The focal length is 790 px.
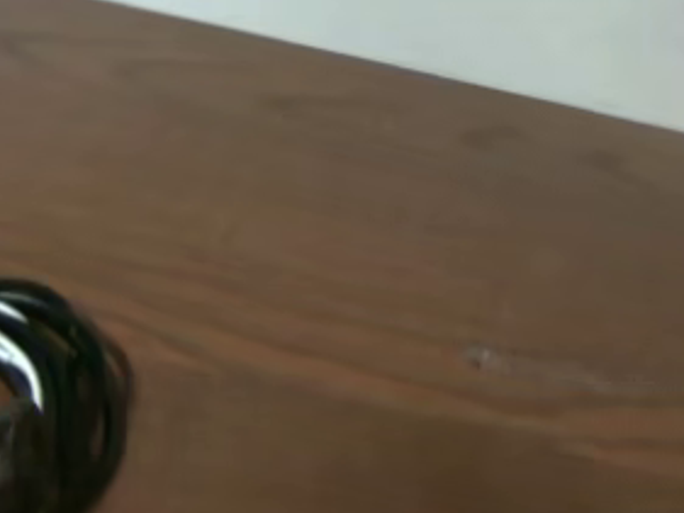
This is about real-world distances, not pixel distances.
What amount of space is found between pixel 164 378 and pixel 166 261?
0.245 feet

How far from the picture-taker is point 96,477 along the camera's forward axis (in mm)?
287

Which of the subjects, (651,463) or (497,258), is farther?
(497,258)

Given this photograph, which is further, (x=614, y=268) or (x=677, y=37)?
(x=677, y=37)

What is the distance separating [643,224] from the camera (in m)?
0.471

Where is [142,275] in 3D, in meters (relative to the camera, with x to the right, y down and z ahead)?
(-0.089, 0.008, 0.372)

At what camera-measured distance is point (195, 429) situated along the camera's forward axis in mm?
309

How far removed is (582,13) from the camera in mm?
558

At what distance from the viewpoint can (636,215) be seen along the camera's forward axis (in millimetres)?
478

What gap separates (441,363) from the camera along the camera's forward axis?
1.157ft

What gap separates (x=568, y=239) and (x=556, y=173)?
78 millimetres

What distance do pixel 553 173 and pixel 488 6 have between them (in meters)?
0.150

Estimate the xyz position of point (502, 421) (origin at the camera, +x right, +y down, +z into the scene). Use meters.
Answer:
(0.067, 0.068, 0.329)

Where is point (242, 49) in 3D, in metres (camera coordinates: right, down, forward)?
(-0.073, -0.155, 0.591)

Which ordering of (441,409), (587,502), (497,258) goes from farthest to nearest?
(497,258)
(441,409)
(587,502)

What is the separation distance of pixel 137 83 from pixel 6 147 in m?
0.109

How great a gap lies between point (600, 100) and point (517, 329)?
29.1 centimetres

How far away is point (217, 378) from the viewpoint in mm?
330

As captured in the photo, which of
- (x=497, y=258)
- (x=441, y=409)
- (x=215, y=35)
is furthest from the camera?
(x=215, y=35)

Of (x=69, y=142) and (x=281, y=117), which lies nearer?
(x=69, y=142)

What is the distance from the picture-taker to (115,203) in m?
0.414

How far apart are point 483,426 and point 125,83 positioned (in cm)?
33.1

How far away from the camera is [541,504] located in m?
0.298
